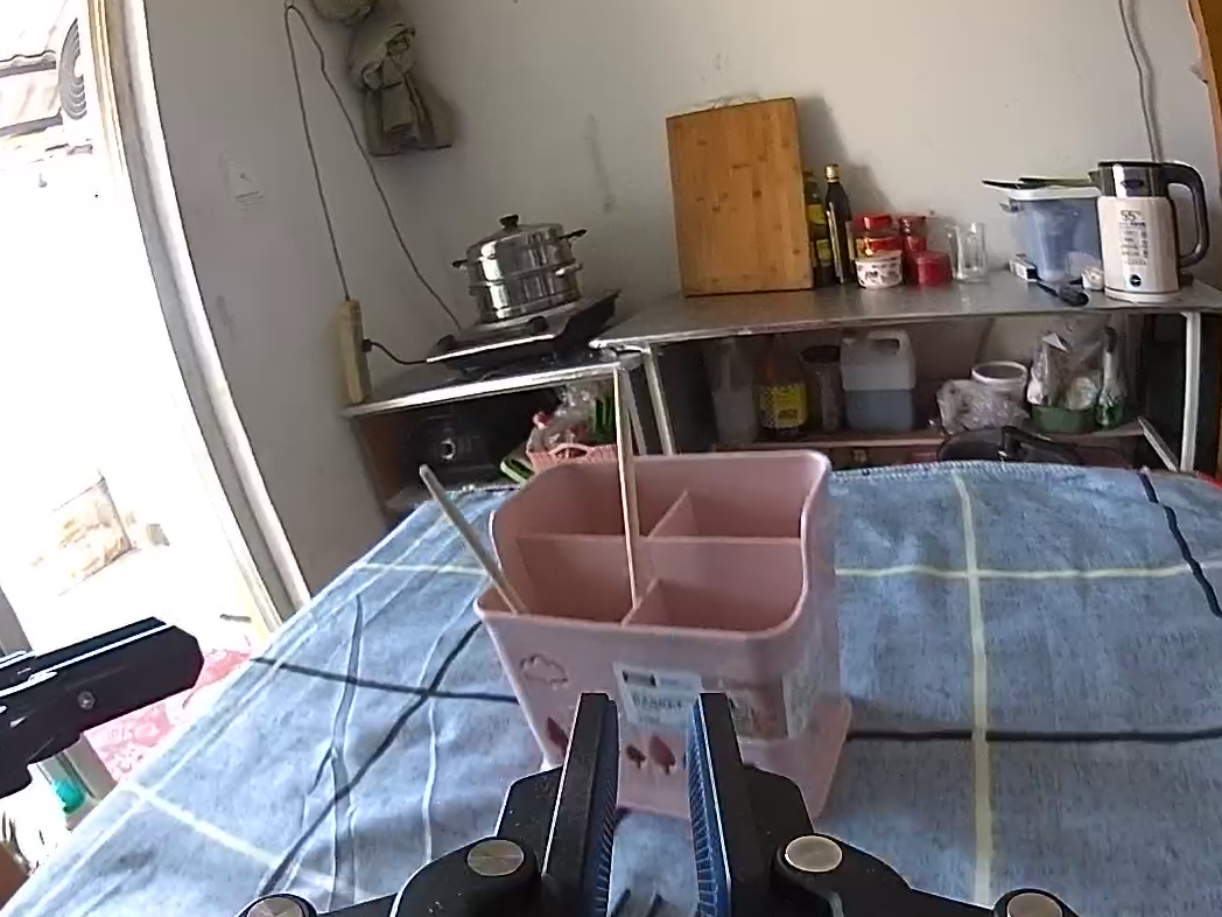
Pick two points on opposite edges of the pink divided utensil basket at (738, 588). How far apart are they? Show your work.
Real span: about 17.0 cm
Edges: (655, 457), (671, 814)
Apparent span = sqrt((671 - 655)^2 + (814 - 457)^2) = 357 px
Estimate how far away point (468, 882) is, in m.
0.07
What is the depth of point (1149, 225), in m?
0.86
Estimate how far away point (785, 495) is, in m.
0.32
